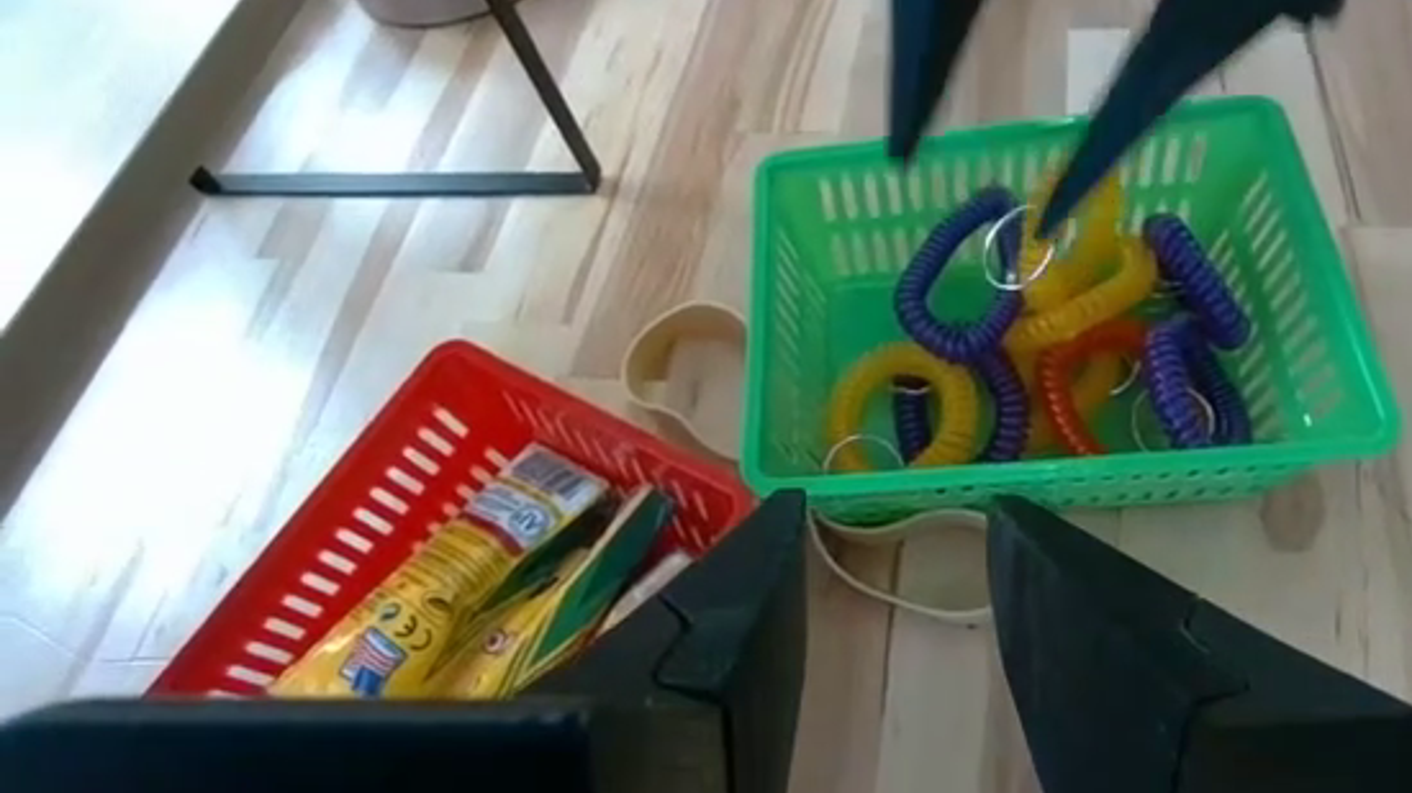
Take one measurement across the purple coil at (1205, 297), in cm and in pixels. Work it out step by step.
Actual size ≈ 4.5 cm
Edge pixels: (1152, 216), (1237, 344)
Size in pixels = sqrt((1237 - 1152)^2 + (344 - 216)^2) = 154 px
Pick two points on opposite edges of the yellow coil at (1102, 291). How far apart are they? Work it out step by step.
Actual size ≈ 4.5 cm
Edge pixels: (1029, 350), (1150, 255)
Size in pixels = sqrt((1150 - 1029)^2 + (350 - 255)^2) = 154 px
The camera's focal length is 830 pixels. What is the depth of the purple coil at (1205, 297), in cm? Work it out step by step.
Depth = focal length * actual size / size in pixels = 830 * 4.5 / 154 = 24.3 cm
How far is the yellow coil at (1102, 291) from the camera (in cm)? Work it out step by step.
Depth = focal length * actual size / size in pixels = 830 * 4.5 / 154 = 24.3 cm
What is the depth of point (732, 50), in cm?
37.0
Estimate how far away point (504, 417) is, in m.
0.25
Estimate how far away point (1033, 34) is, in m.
0.34
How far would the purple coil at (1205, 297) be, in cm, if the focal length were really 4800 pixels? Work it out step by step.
Depth = focal length * actual size / size in pixels = 4800 * 4.5 / 154 = 140.3 cm
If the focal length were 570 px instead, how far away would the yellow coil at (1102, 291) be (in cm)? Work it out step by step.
Depth = focal length * actual size / size in pixels = 570 * 4.5 / 154 = 16.7 cm
